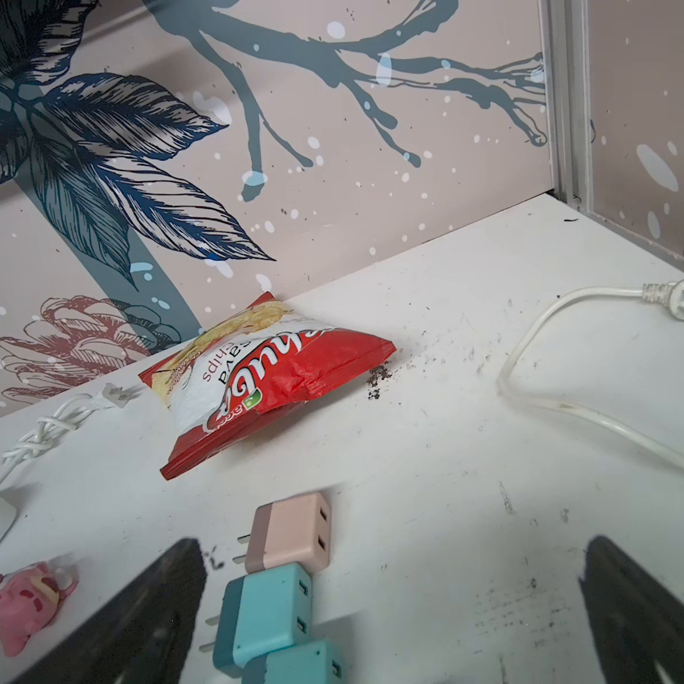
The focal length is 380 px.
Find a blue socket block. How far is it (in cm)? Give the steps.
Pixel: (267, 599)
Endpoints: (239, 578), (277, 650)
Size in the image = sqrt((277 - 239)**2 + (650 - 578)**2) = 81 px
Actual size ~ 4.5 cm
Depth = focal length * actual size / size in the image = 380 * 4.5 / 81 = 21.1 cm
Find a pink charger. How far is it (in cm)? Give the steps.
Pixel: (290, 528)
Endpoints: (251, 532), (330, 533)
Size in the image = sqrt((330 - 251)**2 + (533 - 532)**2) = 79 px
Actual size ~ 5.1 cm
Depth = focal length * actual size / size in the image = 380 * 5.1 / 79 = 24.5 cm
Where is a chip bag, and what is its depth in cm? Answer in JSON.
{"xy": [271, 359], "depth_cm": 32.9}
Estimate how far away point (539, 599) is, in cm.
19.5
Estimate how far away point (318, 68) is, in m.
0.447
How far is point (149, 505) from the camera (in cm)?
33.1
